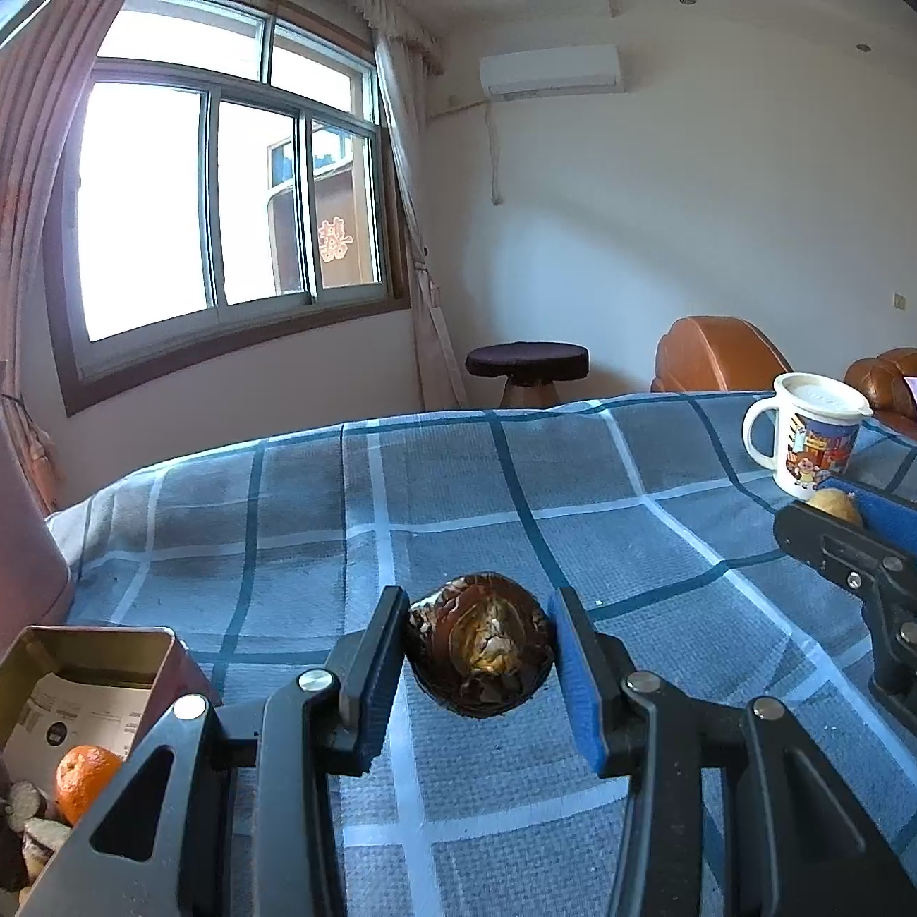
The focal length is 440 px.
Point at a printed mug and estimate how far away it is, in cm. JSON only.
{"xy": [821, 412], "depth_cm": 26.5}
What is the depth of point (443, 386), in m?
2.451
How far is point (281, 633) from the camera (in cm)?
22.8
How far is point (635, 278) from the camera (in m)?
2.104
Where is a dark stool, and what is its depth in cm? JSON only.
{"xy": [531, 367], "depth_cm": 198.7}
